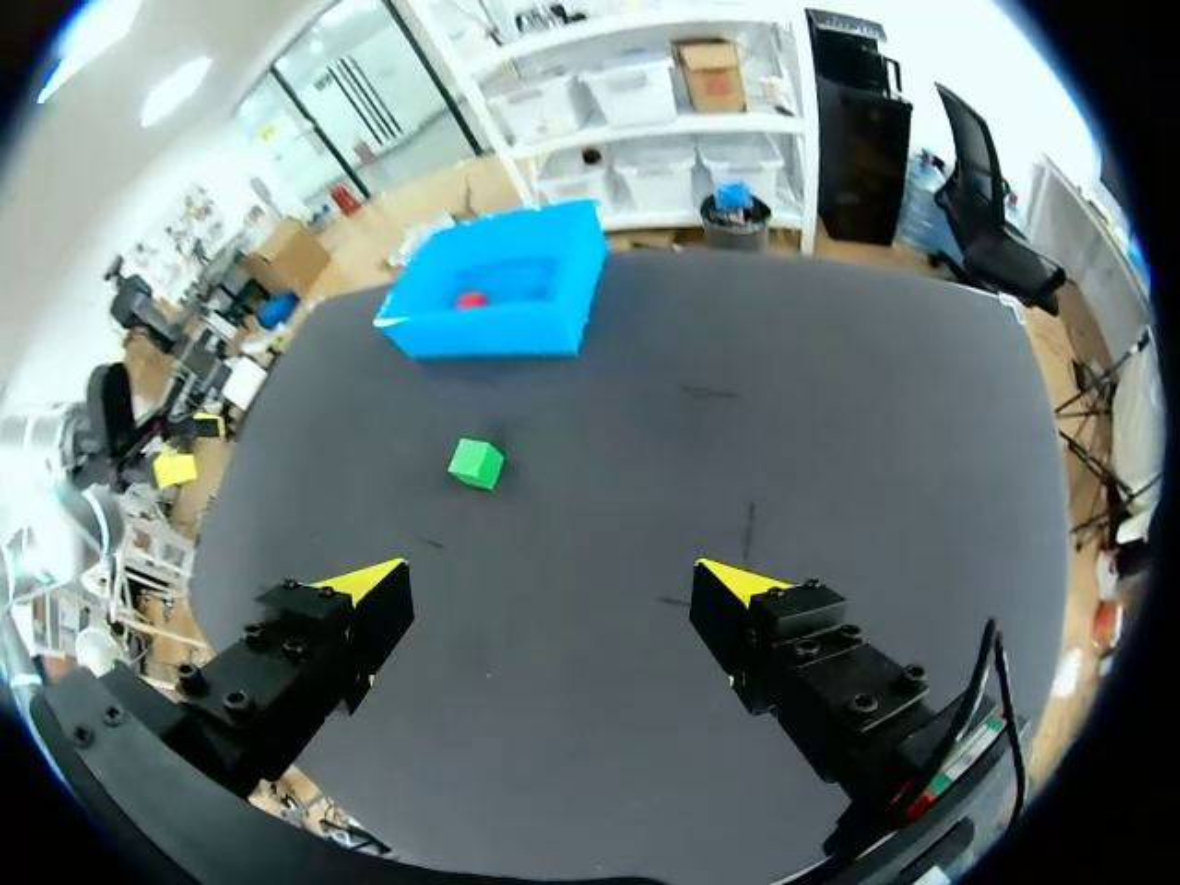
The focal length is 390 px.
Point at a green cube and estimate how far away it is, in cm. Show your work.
Position in the image: (476, 461)
Edges: (453, 454), (500, 471)
Size in the image = √((500 − 453)² + (471 − 454)²) = 50 px
Actual size ≈ 4.0 cm
Distance from the camera = focal length × actual size / size in the image = 390 × 4.0 / 50 = 31.2 cm
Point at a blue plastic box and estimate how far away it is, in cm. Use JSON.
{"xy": [530, 259], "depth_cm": 44.4}
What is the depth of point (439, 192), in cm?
246.6
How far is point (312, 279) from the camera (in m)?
2.603
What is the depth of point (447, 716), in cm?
23.4
